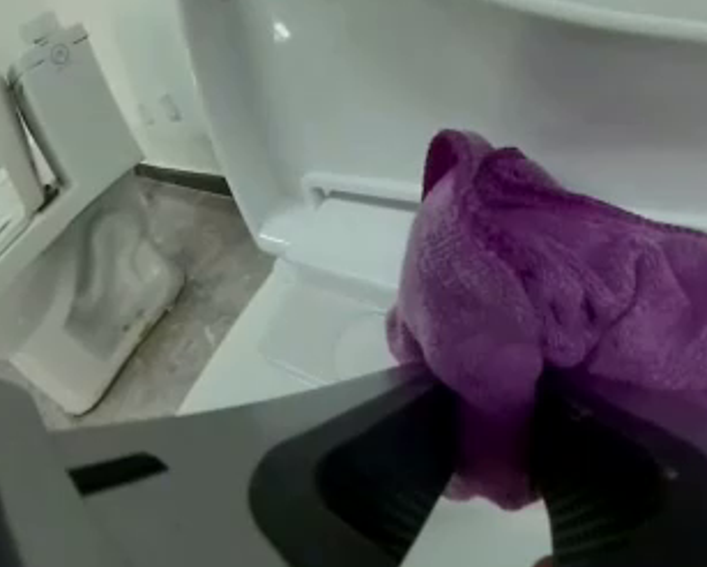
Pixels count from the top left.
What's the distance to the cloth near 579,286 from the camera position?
3.2 inches.
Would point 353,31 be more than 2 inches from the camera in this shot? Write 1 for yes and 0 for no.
1
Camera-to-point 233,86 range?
6.1 inches.
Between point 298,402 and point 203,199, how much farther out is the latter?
53.3 inches.
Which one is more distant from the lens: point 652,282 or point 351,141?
Point 351,141.
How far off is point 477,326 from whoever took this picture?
3.7 inches.
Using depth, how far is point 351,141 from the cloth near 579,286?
4.6 inches.
